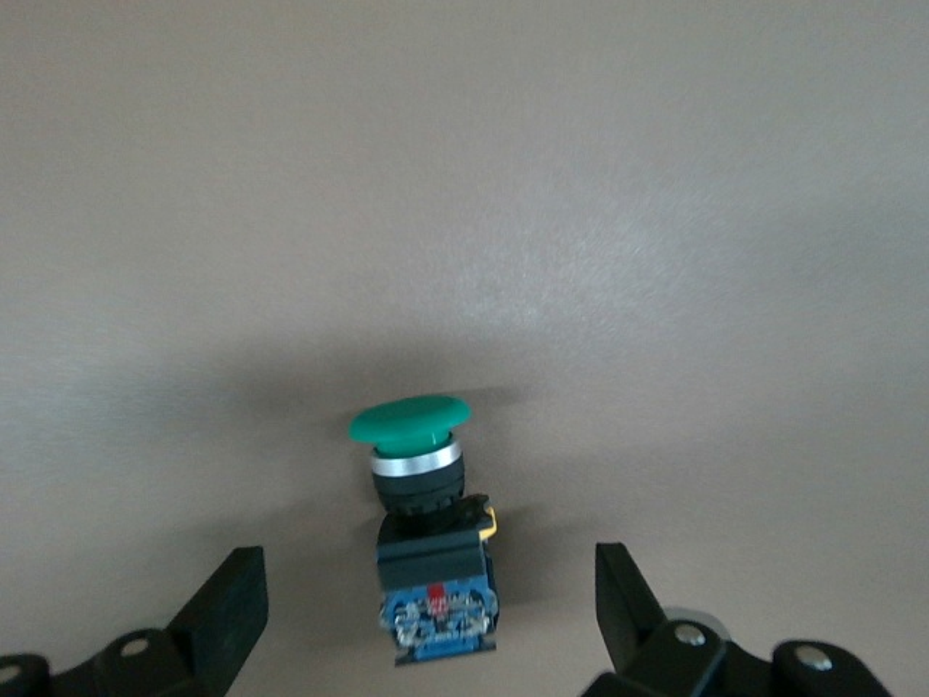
Prompt: What distance separates the button at 430,552 from the camera? A rough figure will do.
Response: Approx. 0.16 m

